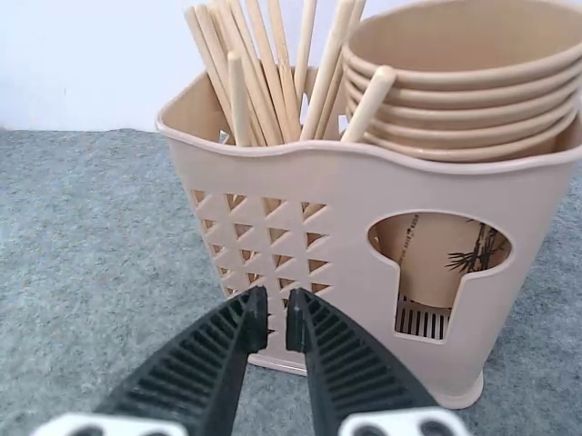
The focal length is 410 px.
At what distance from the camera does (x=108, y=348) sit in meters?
0.270

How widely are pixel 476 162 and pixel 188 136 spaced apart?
9.9cm

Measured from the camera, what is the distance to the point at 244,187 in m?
0.158

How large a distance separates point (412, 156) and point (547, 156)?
0.037 metres

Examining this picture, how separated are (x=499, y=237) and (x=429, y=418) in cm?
9.3

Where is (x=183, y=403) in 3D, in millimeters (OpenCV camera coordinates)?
(-23, 36, 80)

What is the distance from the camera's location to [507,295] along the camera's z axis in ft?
0.543

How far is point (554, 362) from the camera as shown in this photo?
0.774 ft

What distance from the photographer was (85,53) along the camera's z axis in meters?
0.455

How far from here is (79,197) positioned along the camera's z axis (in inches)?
15.95

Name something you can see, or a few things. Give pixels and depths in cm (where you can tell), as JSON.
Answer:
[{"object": "paper cups", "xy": [464, 108], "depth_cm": 11.4}, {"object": "chopsticks", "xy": [246, 81]}, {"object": "desk", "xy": [91, 254], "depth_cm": 34.1}, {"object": "basket", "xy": [364, 210], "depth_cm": 14.9}]

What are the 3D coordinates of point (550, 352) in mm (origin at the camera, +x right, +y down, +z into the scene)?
(147, 79, 240)

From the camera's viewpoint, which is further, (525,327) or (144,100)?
(144,100)

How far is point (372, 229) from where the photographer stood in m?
0.165

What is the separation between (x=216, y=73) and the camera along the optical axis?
0.186 m

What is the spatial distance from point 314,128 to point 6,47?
18.68 inches

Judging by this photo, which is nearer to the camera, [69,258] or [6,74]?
[69,258]

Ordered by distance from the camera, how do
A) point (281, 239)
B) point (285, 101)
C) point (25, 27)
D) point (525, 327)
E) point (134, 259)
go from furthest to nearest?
point (25, 27)
point (134, 259)
point (525, 327)
point (285, 101)
point (281, 239)
